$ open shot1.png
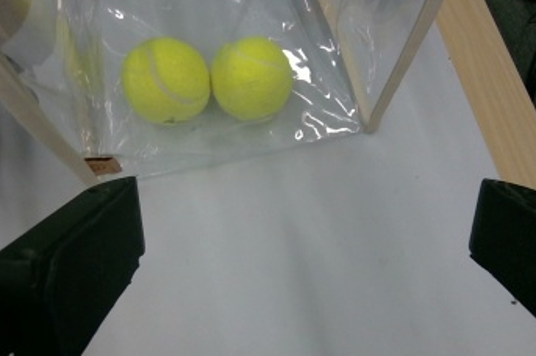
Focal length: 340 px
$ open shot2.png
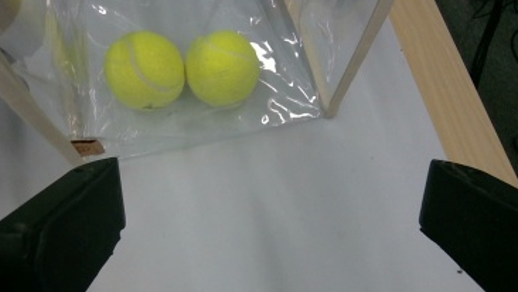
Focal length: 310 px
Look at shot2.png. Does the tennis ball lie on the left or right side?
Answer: Left
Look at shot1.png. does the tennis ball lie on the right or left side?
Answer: Left
